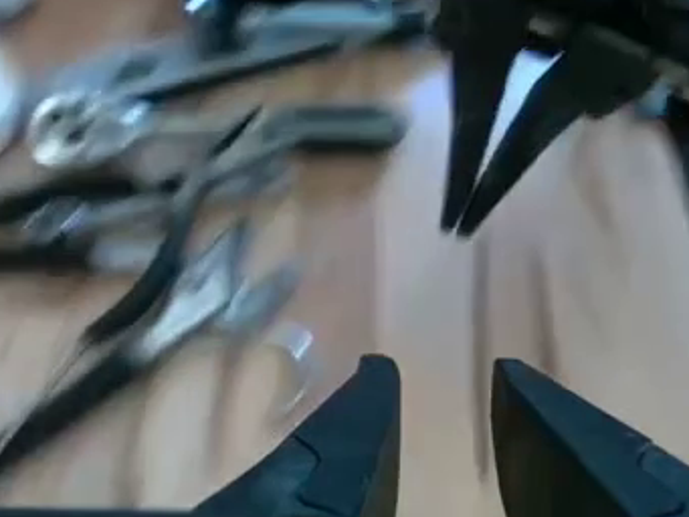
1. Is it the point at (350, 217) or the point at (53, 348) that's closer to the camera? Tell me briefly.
Going with the point at (53, 348).
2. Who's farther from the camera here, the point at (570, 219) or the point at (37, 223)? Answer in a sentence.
The point at (570, 219) lies farther out.
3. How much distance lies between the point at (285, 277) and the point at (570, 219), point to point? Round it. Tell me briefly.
Best guess: 7 inches.
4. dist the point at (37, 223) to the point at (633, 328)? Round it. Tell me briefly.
Just about 12 inches.
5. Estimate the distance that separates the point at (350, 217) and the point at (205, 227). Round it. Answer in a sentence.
That's roughly 3 inches.
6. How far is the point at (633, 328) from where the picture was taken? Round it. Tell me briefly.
13 inches from the camera.
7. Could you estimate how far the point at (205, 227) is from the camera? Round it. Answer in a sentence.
I'd estimate 13 inches.
